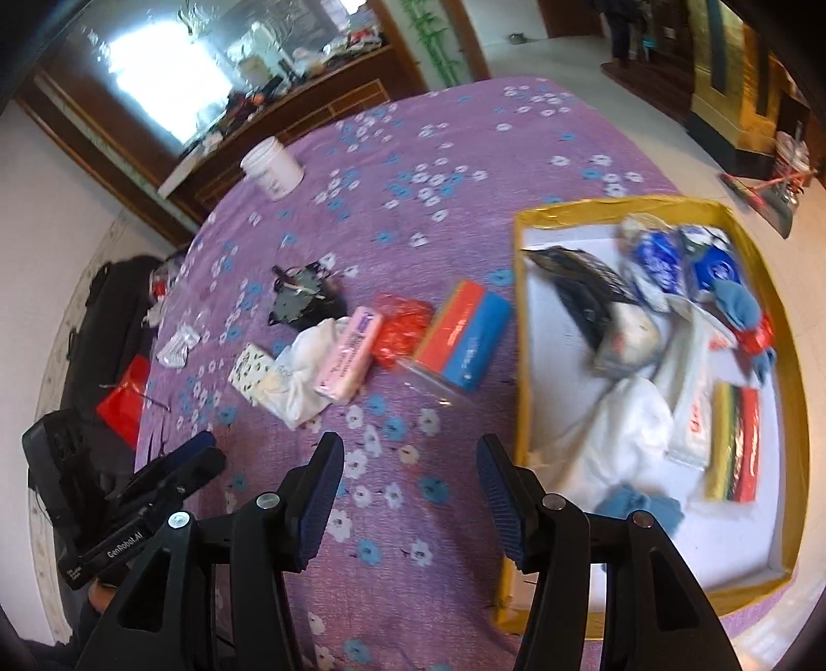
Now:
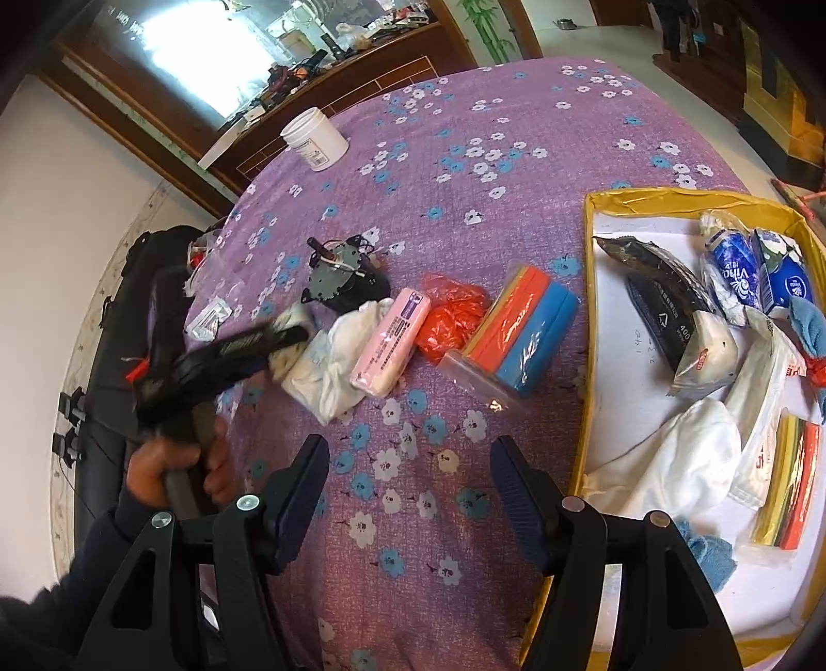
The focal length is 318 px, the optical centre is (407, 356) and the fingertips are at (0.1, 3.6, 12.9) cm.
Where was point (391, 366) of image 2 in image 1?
[350, 374]
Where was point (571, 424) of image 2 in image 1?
[513, 412]
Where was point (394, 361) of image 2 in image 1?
[353, 369]
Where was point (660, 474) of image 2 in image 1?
[596, 445]
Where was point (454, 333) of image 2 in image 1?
[404, 343]
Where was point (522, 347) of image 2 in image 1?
[464, 350]
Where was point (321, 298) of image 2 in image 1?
[286, 320]
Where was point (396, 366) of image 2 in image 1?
[354, 374]
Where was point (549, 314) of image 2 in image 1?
[487, 320]
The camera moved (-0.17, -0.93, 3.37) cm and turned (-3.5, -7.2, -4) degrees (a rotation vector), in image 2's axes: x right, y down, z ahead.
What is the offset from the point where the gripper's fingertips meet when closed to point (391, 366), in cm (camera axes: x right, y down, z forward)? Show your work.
In image 1: (350, 374)
Lens distortion: small
With the camera's turn undone = (350, 374) rotated by (3.5, 7.2, 4) degrees = (390, 352)
Disparity in y = 352 − 366 = -14 px
Pixels from centre = 352 − 356 = -4 px
Depth = (focal length × move down − pixels from centre × move ahead) ÷ disparity = (318 × (-0.93) − (-4) × 3.37) ÷ (-14) = (-295.74 − (-13.48)) ÷ (-14) = -282.26 ÷ (-14) = 20.2 cm
Right of the camera = (x − centre x) × depth ÷ focal length = (391 − 407) × 20.2 ÷ 318 = -1.0 cm
Down from the camera = (y − centre y) × depth ÷ focal length = (366 − 356) × 20.2 ÷ 318 = 0.6 cm
Offset = (right, down, depth) − fingertips = (-1.0, 0.6, 20.2) − (0.1, 3.6, 12.9) = (-1.1, -3.0, 7.3) cm
Between the fingers? no
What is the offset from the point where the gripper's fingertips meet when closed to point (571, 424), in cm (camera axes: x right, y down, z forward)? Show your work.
In image 1: (513, 412)
Lens distortion: too large to triangulate
Depth ≈ 18.1 cm
Right of the camera ≈ 10.5 cm
Down from the camera ≈ 4.3 cm
Offset = (right, down, depth) − fingertips = (10.5, 4.3, 18.1) − (0.1, 3.6, 12.9) = (10.4, 0.7, 5.2) cm
Between the fingers? no
